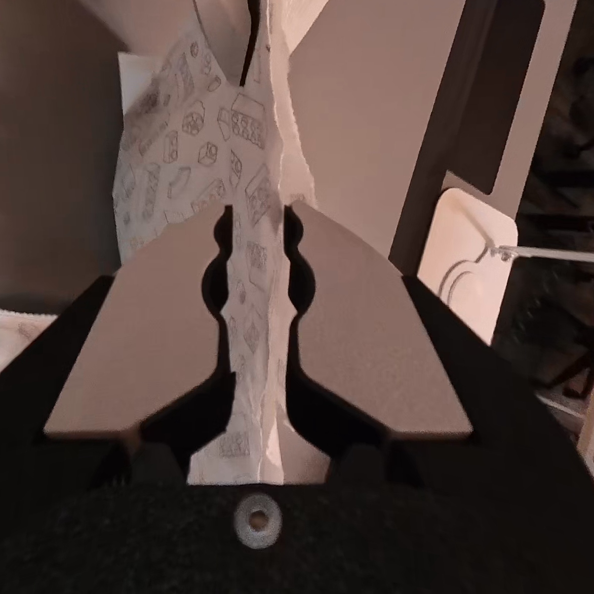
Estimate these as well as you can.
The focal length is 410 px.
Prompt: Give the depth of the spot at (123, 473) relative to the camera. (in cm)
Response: Somewhere near 6.7 centimetres.

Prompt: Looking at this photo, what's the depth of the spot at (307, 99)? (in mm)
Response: Somewhere near 323 millimetres.

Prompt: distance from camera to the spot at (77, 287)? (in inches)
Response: Depth: 10.2 inches.

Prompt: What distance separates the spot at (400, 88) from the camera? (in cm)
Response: The camera is 37.9 centimetres from the spot at (400, 88).

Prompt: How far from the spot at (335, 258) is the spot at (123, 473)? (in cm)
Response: Looks like 6.2 centimetres.

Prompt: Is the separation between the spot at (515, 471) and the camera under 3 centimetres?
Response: no

